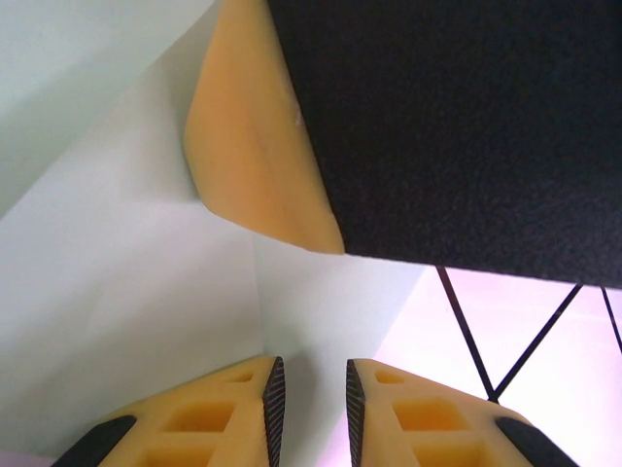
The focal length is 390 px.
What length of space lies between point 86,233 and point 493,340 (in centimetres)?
13.8

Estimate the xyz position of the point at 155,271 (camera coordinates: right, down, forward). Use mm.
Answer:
(-34, 8, 83)

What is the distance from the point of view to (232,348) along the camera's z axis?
92mm

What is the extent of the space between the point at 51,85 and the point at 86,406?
0.210 ft

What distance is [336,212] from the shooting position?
4.6 cm

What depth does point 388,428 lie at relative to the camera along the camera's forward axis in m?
0.060

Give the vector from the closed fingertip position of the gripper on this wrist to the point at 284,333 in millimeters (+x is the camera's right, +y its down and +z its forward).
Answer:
(-8, -9, 5)

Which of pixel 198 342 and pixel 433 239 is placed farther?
pixel 198 342

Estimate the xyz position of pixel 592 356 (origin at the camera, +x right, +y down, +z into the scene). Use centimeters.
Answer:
(13.7, 5.8, 18.3)

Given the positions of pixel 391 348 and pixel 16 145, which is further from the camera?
pixel 391 348

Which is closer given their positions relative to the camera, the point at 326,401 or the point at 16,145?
the point at 16,145

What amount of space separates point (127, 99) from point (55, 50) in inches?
0.60

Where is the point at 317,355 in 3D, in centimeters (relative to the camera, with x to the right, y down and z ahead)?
(0.2, 3.2, 10.4)

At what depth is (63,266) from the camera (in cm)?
7.5

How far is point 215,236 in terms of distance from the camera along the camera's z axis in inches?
3.58

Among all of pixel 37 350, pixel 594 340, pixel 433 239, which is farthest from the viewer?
pixel 594 340

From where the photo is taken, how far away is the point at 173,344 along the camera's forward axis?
0.277 ft

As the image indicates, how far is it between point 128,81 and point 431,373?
120 mm

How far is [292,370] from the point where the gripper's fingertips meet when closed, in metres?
0.008

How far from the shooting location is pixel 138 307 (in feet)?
0.267

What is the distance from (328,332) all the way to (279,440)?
0.029 metres

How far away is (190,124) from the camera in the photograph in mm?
67

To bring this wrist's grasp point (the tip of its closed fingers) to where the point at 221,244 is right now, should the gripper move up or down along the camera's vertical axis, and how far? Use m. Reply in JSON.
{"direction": "up", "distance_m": 0.032}

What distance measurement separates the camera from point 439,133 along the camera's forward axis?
39mm

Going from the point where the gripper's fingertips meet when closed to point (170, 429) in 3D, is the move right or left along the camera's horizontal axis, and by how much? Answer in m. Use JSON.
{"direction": "left", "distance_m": 0.025}

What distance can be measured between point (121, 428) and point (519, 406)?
149 mm

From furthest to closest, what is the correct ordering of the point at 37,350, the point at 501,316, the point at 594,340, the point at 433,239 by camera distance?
the point at 594,340, the point at 501,316, the point at 37,350, the point at 433,239
